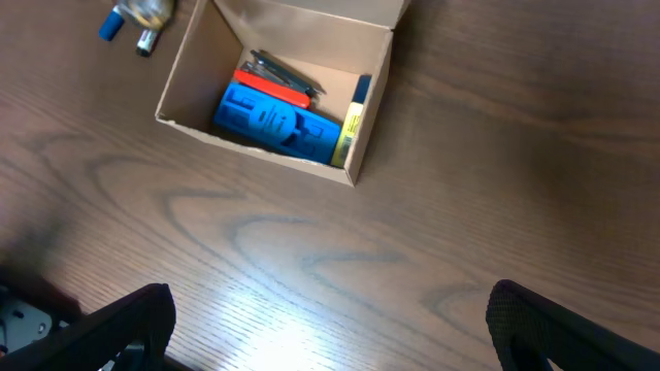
(1) Robot gripper question: is the blue whiteboard duster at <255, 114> more than 10cm from the fingertips in a straight line?
Solution: yes
(2) How should the box at <326, 36> be displaced, using the camera's left/right, up/down and forward/back directions, so that it sits where the red highlighter at <266, 87> is? (in centimetres) Roughly is fine. Positive means right and down and forward.
Solution: [-7, 4, 4]
